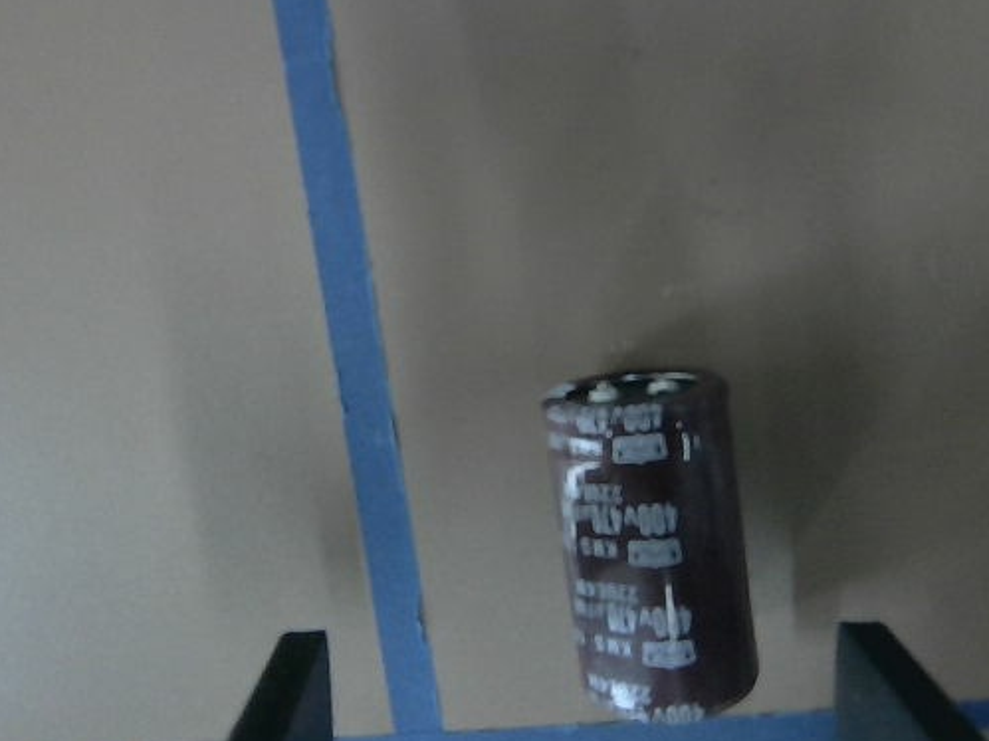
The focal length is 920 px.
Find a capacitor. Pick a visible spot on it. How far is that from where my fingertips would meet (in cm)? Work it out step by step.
Where the fingertips would meet: at (575, 657), depth ≈ 16.0 cm
Capacitor: at (639, 438), depth ≈ 13.7 cm
Ahead = object depth - fingertip depth = 13.7 - 16.0 = -2.3 cm
Right of the fingertips ≈ 0.8 cm
Down from the fingertips ≈ -4.1 cm
Straight-line distance = √(ahead² + right² + down²) = √((-2.3)² + 0.8² + (-4.1)²) = 4.8 cm
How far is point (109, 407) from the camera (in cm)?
17.6
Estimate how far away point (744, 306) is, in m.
0.16
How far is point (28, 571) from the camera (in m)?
0.18
